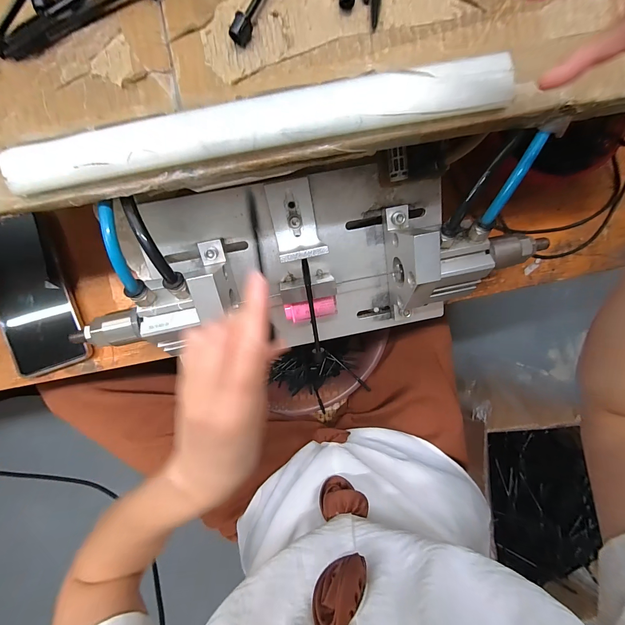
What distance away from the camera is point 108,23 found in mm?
174

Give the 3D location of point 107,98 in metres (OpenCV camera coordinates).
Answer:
(-0.123, -0.128, 0.175)

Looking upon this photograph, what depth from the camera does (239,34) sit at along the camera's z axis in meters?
0.168

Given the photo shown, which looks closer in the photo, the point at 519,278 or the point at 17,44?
the point at 17,44

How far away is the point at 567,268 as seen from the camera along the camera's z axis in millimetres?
323

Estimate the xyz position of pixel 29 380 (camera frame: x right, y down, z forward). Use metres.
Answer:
(-0.303, 0.073, 0.314)

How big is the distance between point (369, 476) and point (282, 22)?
421 mm

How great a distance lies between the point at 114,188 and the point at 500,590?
0.351 meters

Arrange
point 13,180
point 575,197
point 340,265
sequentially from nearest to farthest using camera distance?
point 13,180
point 340,265
point 575,197

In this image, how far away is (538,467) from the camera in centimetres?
64.1

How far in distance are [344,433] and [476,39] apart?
1.304 ft

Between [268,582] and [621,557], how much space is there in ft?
0.798

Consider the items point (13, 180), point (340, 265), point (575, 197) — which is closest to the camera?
point (13, 180)

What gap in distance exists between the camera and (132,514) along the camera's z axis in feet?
0.817

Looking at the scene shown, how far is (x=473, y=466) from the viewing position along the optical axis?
0.599 metres

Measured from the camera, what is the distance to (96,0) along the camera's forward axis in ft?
0.559

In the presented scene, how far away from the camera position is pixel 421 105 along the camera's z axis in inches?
6.49

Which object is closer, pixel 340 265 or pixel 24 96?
pixel 24 96

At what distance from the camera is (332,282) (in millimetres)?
257

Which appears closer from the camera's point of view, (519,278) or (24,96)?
(24,96)

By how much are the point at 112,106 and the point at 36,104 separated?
0.148 feet

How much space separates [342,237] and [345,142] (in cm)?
10.4

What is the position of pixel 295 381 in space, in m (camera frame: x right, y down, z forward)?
(-0.031, 0.124, 0.530)
